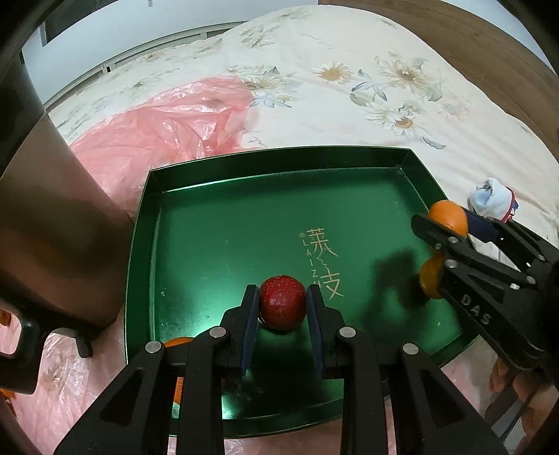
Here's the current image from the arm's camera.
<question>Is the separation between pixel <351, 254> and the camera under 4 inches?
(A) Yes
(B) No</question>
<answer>B</answer>
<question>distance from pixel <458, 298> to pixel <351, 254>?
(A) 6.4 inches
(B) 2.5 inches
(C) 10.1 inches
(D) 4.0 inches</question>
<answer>D</answer>
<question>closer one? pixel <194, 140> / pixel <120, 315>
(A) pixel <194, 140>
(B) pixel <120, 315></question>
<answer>B</answer>
